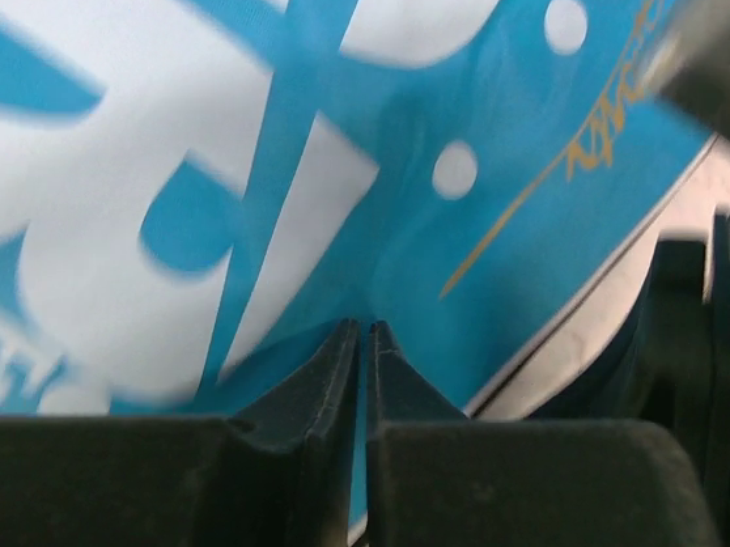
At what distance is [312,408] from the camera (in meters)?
0.08

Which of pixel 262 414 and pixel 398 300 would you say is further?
pixel 398 300

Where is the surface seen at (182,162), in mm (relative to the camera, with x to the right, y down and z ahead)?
(-43, -26, 122)

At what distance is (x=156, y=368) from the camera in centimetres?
12.7

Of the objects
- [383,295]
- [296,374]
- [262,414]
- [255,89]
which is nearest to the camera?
[262,414]

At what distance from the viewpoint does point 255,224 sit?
5.24 inches

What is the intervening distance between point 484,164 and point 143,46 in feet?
0.34

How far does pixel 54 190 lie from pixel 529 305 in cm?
14.9

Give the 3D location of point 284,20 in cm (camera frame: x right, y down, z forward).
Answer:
(-2.0, -6.3, 12.7)

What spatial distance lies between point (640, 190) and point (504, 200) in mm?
74

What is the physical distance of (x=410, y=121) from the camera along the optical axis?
148 millimetres

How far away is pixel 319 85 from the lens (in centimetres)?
13.4

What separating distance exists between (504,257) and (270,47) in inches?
3.95

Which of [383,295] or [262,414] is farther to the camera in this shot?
[383,295]

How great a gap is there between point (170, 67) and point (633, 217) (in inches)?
7.07

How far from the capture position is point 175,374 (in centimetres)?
13.0

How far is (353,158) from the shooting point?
0.468 ft

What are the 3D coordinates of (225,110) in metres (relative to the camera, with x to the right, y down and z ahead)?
(-0.034, -0.039, 0.124)

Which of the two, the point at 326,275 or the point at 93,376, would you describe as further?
the point at 326,275

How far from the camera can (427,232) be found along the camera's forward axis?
16.0cm

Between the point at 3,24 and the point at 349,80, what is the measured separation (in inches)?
3.00

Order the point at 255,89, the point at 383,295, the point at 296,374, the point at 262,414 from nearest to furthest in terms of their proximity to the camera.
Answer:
the point at 262,414
the point at 296,374
the point at 255,89
the point at 383,295

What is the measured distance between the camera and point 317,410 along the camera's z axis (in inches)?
3.29
